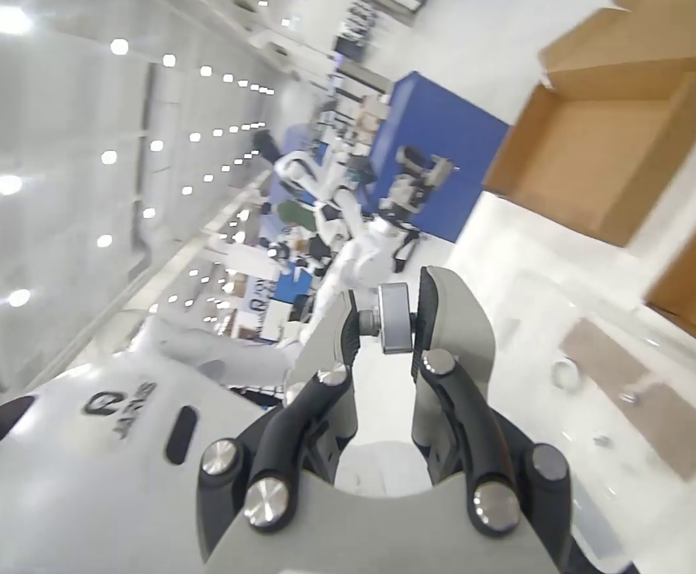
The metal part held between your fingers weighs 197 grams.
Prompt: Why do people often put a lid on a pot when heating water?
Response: A lid traps the heat so the water boils faster.

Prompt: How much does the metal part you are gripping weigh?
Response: 197 grams

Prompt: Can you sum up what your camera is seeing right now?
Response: My gripper is holding a small grey metal part above a white work surface, with open cardboard boxes to the right and other robot arms in a large, brightly lit hall behind.

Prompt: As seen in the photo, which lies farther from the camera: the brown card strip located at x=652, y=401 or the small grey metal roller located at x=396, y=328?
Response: The brown card strip

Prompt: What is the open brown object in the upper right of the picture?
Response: A cardboard box

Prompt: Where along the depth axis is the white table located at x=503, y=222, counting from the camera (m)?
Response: 0.63 m

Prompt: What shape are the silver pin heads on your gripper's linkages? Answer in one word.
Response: Round

